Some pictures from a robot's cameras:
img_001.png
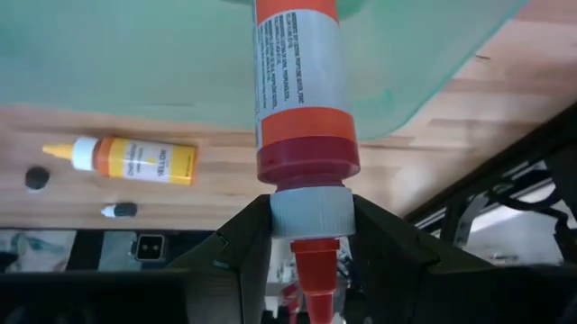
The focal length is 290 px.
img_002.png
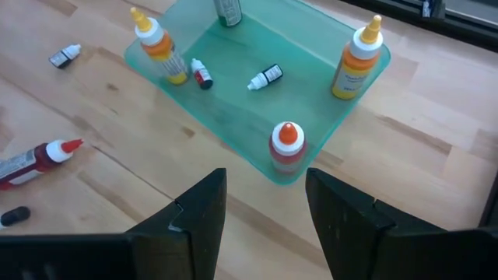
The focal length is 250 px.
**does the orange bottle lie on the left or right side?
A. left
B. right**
B. right

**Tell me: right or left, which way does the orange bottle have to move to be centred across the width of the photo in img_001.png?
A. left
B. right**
B. right

